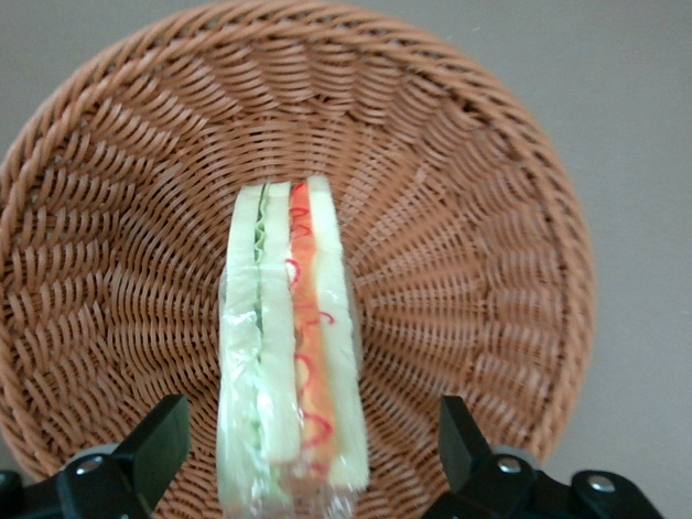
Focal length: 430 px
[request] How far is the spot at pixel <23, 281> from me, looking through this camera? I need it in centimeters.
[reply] 20.4 cm
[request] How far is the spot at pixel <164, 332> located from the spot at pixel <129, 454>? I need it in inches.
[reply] 5.3 in
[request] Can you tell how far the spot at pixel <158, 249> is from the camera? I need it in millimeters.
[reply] 236 mm
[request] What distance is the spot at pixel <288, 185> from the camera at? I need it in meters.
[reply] 0.214 m
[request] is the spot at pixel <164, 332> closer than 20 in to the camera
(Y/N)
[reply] Y
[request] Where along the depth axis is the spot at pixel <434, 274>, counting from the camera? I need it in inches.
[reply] 9.6 in
